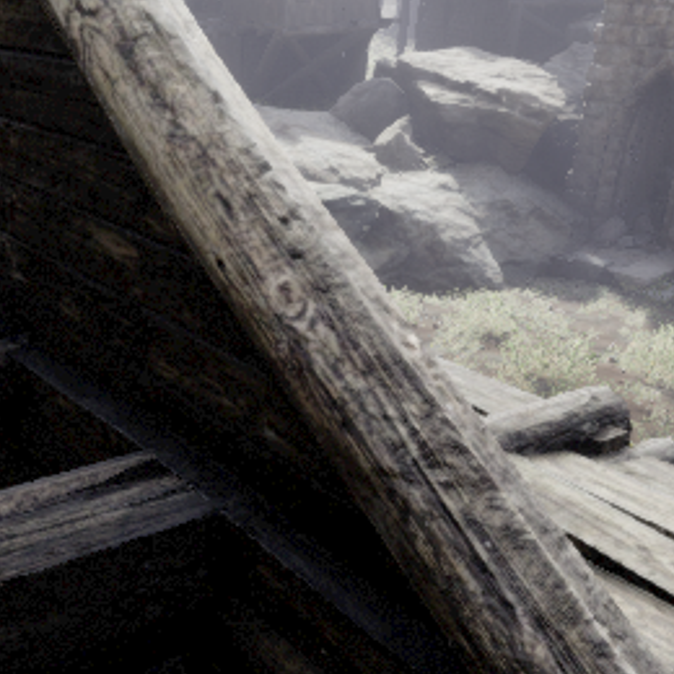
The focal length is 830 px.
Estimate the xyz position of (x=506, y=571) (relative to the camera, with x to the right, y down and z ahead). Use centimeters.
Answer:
(44, 62, 213)

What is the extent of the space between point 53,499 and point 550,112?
847 inches

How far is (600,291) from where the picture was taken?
68.9 ft

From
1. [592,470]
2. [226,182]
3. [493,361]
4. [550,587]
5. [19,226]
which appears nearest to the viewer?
[550,587]

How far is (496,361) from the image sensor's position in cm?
1584

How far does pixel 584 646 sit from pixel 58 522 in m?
1.87

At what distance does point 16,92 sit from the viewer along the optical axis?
13.7ft

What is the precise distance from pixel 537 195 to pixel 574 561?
22201mm

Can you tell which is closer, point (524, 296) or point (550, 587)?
point (550, 587)

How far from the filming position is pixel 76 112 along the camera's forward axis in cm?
373

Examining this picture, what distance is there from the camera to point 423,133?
1037 inches

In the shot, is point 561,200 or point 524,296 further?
point 561,200

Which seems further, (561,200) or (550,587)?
(561,200)

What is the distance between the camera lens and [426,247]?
2030cm

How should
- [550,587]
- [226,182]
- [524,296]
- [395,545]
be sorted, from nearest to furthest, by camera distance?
[550,587]
[395,545]
[226,182]
[524,296]

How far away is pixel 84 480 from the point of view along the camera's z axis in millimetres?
3211

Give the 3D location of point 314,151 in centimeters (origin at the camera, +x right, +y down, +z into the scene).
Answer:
(-66, -428, 2192)

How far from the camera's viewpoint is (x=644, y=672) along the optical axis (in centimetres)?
204

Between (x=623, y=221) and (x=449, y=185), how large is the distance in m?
4.93

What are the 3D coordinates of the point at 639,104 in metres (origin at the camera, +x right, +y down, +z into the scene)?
(7.18, -5.26, 22.87)

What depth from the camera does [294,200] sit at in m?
2.82

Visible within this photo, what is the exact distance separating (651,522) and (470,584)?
1809 millimetres

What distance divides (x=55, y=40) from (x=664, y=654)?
3.42 meters
